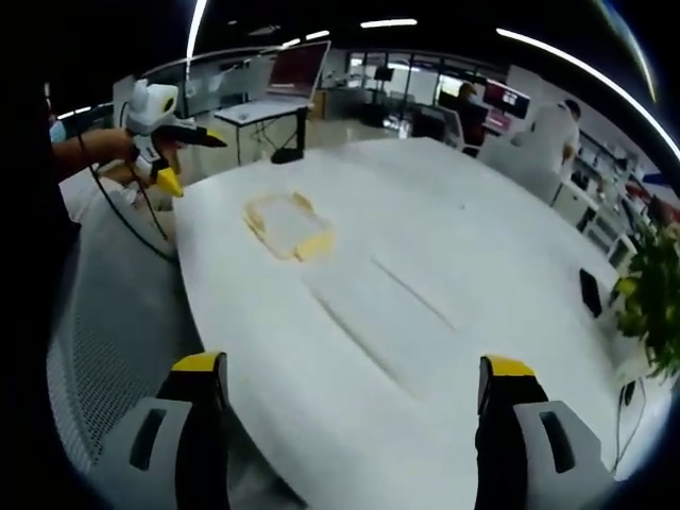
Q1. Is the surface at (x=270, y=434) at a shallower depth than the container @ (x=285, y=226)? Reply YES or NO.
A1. YES

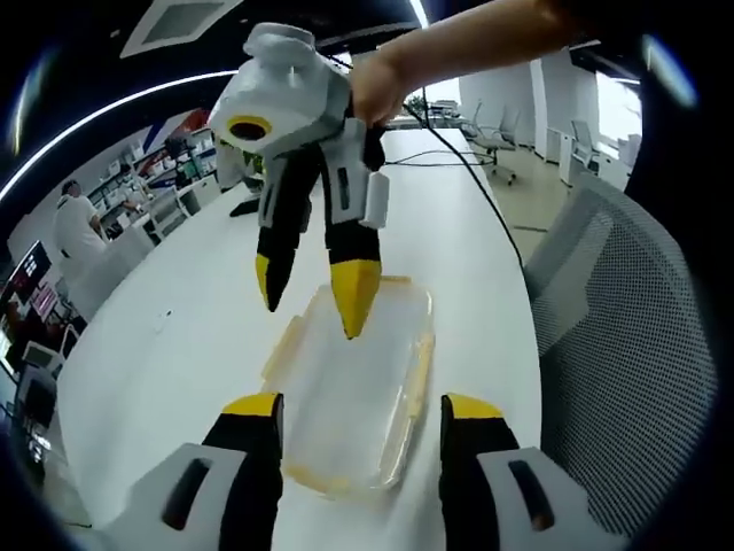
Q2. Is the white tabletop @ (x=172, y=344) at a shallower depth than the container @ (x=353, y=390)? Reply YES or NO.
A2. NO

